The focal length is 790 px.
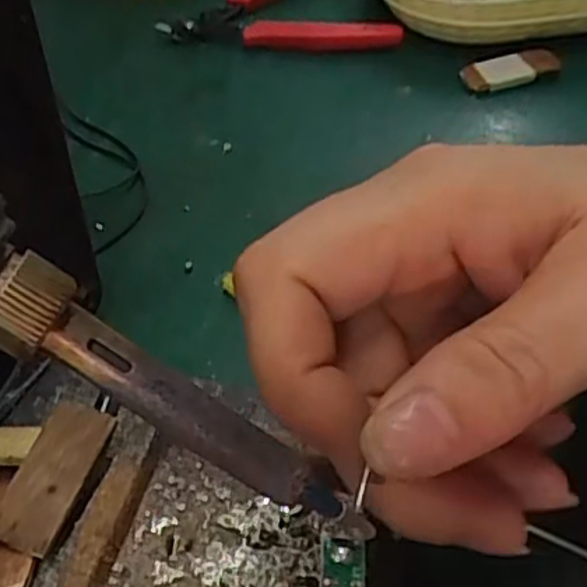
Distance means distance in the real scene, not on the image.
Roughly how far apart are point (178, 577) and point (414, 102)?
239 mm

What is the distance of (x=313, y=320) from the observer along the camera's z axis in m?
0.144

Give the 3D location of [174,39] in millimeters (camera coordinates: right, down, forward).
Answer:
(-60, -127, 397)

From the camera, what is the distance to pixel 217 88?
0.369 metres

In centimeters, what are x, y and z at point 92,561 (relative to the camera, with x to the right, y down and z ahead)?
(-5.0, 6.7, 19.8)

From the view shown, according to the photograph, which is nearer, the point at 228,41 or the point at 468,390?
the point at 468,390

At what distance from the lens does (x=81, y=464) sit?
0.670 ft

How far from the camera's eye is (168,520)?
21.4 centimetres

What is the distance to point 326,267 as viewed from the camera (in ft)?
0.474

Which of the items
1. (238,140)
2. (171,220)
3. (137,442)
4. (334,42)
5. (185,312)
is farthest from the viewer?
(334,42)

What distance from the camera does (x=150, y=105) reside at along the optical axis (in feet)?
1.177

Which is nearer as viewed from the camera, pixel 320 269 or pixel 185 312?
pixel 320 269

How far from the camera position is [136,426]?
22.4 cm

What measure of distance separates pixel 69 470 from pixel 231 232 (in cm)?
12.5

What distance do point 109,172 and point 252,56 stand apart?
102mm

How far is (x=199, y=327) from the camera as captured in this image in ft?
0.873

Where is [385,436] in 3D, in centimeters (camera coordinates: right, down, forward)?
(1.6, 2.5, 13.7)

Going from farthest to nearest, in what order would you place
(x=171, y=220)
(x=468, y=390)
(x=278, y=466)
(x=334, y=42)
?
(x=334, y=42) → (x=171, y=220) → (x=468, y=390) → (x=278, y=466)

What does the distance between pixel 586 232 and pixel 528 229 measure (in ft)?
0.034

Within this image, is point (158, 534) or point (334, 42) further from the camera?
point (334, 42)

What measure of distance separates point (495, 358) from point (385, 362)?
0.029 metres

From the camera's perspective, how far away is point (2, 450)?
213mm

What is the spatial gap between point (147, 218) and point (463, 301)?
172 mm
